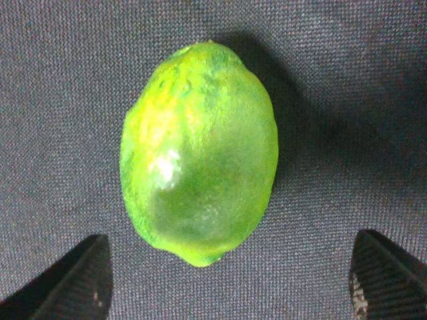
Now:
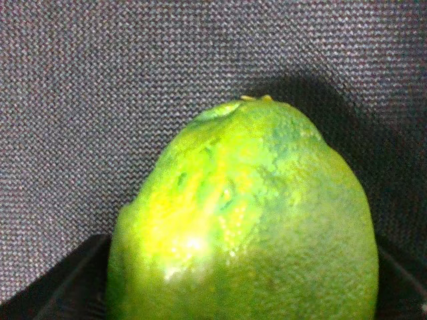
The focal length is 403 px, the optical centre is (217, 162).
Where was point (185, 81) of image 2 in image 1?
[173, 37]
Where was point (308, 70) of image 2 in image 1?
[253, 25]
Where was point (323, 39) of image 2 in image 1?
[260, 4]
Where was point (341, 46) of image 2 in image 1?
[272, 8]
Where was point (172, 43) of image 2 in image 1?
[163, 12]
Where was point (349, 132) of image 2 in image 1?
[282, 66]
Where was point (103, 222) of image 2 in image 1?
hidden
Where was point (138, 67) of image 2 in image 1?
[142, 29]
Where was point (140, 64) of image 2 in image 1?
[143, 27]
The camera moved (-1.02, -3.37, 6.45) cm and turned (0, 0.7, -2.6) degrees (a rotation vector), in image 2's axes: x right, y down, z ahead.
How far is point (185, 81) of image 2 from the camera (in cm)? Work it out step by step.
In image 1: (173, 37)
Lens distortion: small
Corrected for the turn = (173, 37) rotated by (0, -0.7, 2.6) degrees = (174, 35)
Shift in y = 35 - 81 = -46 px
Pixels from centre = 35 - 162 = -127 px
Depth = (focal length · move down - pixels from centre · move ahead) / shift = (403 · (-3.37) - (-127) · 6.45) / (-46) = (-1358.11 - (-819.15)) / (-46) = -538.96 / (-46) = 11.7 cm
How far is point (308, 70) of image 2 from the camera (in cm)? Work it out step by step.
In image 1: (253, 25)
Lens distortion: small
Corrected for the turn = (253, 25) rotated by (0, -0.7, 2.6) degrees = (254, 27)
Shift in x = 254 - 308 = -54 px
Pixels from centre = 254 - 217 = 37 px
Depth = (focal length · move right - pixels from centre · move ahead) / shift = (403 · (-1.02) - 37 · 6.45) / (-54) = (-411.06 - 238.65) / (-54) = -649.71 / (-54) = 12.0 cm
